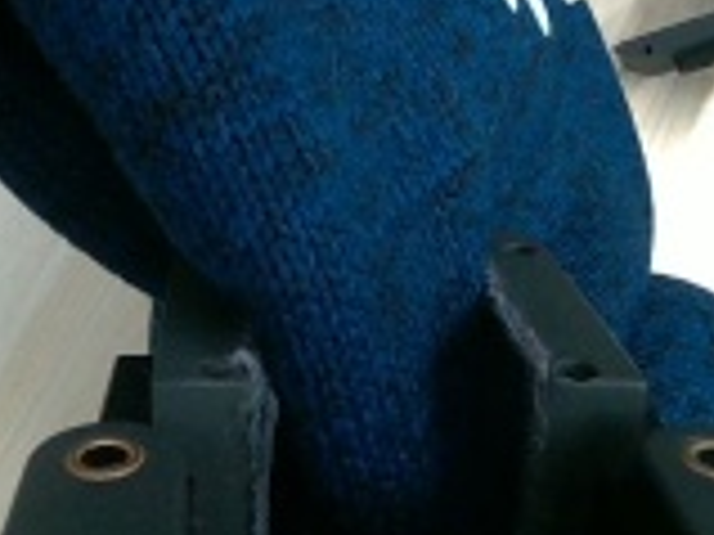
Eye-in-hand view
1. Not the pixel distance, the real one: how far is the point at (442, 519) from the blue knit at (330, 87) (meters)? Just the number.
0.041
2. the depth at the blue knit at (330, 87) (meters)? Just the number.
0.090
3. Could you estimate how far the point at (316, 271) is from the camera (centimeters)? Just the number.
8.6
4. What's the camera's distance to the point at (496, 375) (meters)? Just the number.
0.090
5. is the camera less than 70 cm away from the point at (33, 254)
Yes
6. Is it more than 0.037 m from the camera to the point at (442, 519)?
Yes
